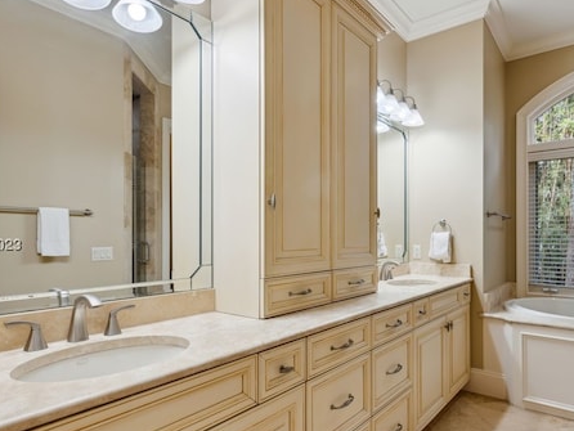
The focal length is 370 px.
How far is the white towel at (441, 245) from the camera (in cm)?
292.4
